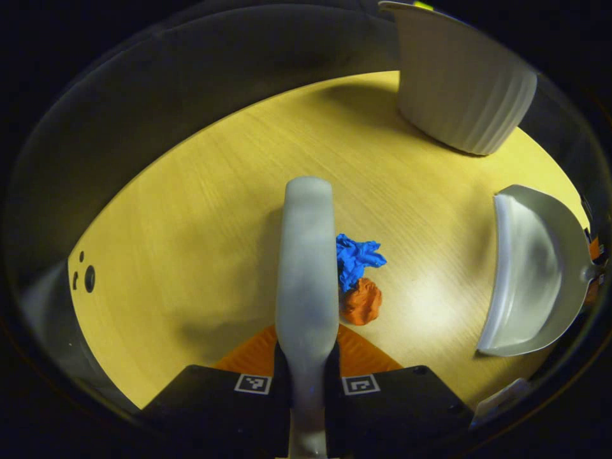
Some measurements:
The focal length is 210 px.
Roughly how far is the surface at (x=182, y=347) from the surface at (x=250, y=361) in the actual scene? approximately 126 millimetres
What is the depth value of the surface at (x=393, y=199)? approximately 184 millimetres
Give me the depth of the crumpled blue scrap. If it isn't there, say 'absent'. approximately 142 millimetres
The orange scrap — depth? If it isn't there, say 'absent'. approximately 135 millimetres
